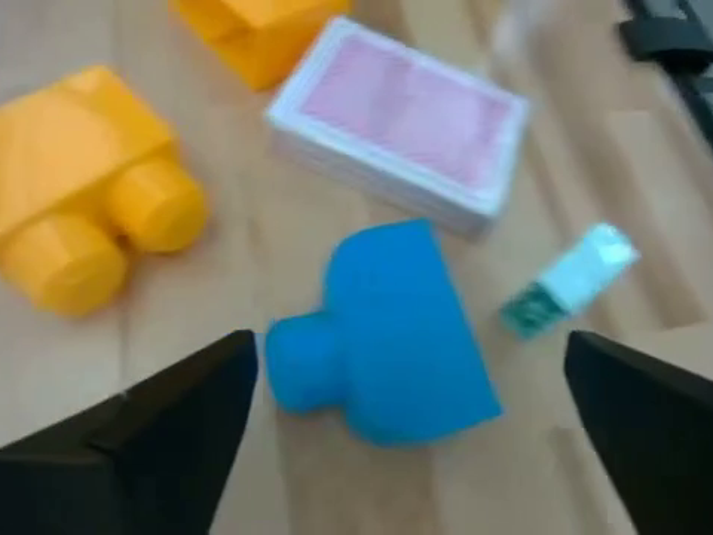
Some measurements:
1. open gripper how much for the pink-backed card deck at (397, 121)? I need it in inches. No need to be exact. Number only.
4
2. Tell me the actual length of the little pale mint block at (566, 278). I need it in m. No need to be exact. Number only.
0.05
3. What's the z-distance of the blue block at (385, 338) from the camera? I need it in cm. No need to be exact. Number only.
13
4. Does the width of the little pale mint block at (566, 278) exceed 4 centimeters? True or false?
False
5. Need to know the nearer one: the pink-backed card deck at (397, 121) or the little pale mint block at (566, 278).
little pale mint block
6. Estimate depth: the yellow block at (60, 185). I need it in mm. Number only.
135
